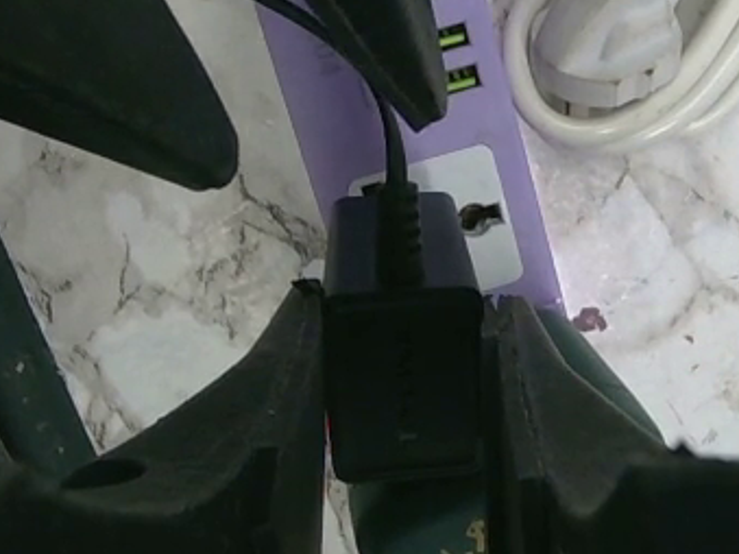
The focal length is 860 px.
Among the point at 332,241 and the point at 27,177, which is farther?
the point at 27,177

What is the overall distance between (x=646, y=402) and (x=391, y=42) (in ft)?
0.602

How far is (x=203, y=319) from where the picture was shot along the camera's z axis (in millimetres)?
235

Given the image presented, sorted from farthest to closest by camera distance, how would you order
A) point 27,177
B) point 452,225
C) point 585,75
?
1. point 27,177
2. point 585,75
3. point 452,225

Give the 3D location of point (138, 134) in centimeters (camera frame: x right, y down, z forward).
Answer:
(-2.6, -1.7, 10.1)

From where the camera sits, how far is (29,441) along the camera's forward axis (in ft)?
0.825

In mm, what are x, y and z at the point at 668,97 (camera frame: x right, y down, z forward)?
(68, -41, 187)

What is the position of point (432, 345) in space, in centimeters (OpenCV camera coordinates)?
(1.0, 1.1, 13.6)

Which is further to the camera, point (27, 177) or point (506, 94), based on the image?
point (27, 177)

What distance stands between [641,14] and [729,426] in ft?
0.438

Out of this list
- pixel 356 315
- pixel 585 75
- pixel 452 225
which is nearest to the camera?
pixel 356 315

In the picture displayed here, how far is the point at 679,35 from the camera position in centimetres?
18.1

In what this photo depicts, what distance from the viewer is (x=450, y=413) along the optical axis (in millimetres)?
140

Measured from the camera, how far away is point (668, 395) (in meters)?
0.244

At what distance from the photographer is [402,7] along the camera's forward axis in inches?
3.37

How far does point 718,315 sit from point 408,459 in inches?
5.23

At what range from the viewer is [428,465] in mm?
143

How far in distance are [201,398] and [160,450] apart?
0.014 metres

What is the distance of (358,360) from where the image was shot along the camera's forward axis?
0.448 ft

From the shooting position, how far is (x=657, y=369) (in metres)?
0.241

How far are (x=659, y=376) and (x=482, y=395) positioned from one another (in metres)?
0.127
